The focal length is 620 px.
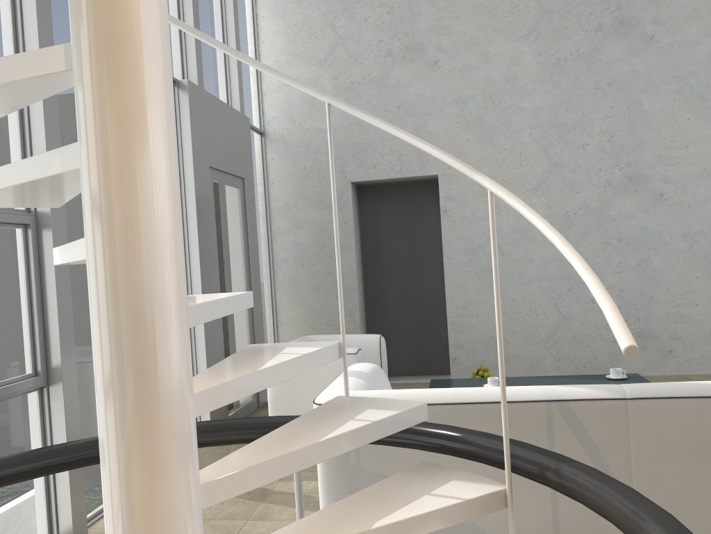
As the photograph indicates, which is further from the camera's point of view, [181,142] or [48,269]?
[181,142]

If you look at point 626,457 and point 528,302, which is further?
point 528,302

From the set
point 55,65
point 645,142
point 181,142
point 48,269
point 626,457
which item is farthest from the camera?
point 645,142

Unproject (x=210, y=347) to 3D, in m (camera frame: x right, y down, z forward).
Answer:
(-1.09, 0.61, 4.65)

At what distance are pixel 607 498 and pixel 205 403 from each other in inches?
39.5

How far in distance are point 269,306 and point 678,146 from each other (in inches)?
169

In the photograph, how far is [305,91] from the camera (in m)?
2.24

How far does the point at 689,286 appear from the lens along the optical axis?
5.84 meters

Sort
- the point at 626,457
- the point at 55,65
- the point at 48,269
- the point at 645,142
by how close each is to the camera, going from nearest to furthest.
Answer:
the point at 55,65 → the point at 626,457 → the point at 48,269 → the point at 645,142

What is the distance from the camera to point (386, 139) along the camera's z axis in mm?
6308

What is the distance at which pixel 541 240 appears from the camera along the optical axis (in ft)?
19.9

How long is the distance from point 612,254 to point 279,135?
140 inches

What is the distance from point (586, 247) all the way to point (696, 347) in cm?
138

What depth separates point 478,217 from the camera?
617cm

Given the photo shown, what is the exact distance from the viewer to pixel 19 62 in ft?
4.50

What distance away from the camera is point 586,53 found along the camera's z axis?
5958 mm

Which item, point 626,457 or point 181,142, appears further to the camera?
point 181,142

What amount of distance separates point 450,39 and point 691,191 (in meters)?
2.74

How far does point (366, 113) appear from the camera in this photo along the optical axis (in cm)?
213

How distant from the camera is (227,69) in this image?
5619 millimetres

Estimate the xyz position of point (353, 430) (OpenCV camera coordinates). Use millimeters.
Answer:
(-5, 478, 1799)

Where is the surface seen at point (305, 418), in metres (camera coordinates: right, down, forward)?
(-0.16, 0.48, 1.96)

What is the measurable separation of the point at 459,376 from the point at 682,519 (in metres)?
3.84
